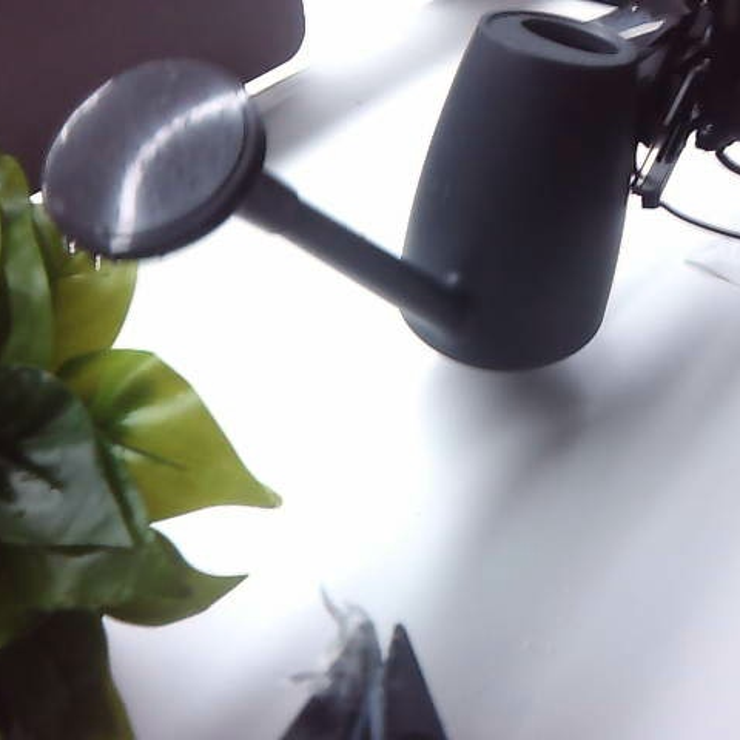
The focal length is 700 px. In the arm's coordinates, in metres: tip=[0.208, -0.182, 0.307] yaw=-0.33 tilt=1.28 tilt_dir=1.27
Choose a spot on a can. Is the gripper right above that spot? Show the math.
Can: at (532, 185)
Where the gripper would land: below the image
Offset right in the image ≈ 0.039 m
Offset up in the image ≈ 0.271 m
Image right, in the arm's axes = (cos(yaw), sin(yaw)) = (cos(-0.33), sin(-0.33)) = (0.946, -0.324)
Image up, in the arm's axes = (-sin(yaw), cos(yaw)) = (0.324, 0.946)
Move = offset right * image right + offset up * image up = 0.039 * (0.946, -0.324) + 0.271 * (0.324, 0.946) = (0.125, 0.244) m
Target = tip + move = (0.208, -0.182) + (0.125, 0.244) = (0.333, 0.062) m
Distance to move = sqrt(0.125^2 + 0.244^2) = 0.274 m
Lined up (within 0.02 m)? 0.274 >= 0.02, so no
